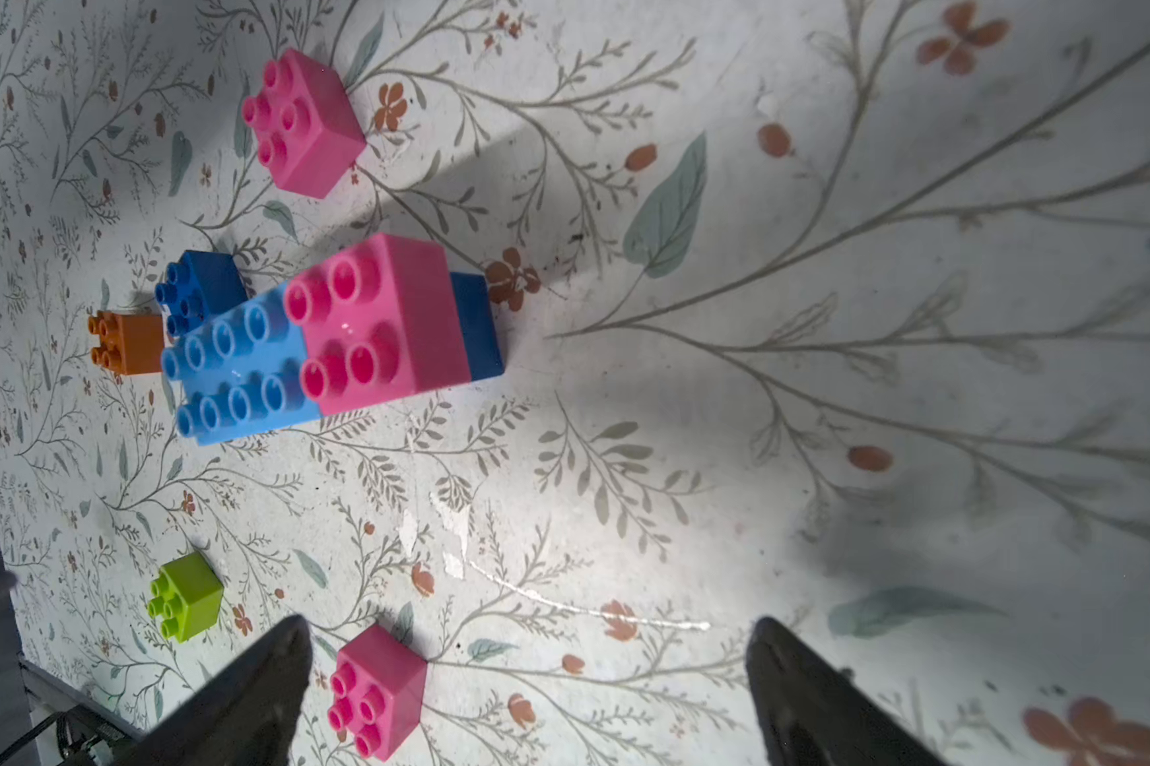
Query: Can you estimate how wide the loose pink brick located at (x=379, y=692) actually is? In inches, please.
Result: 1.7 in
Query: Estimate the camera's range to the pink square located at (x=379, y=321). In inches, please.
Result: 3.7 in
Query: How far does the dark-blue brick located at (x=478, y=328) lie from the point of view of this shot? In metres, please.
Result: 0.139 m
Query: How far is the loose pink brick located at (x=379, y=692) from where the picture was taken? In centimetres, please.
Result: 17.0 cm
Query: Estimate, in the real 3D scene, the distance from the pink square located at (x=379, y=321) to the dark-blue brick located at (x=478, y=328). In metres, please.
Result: 0.049 m
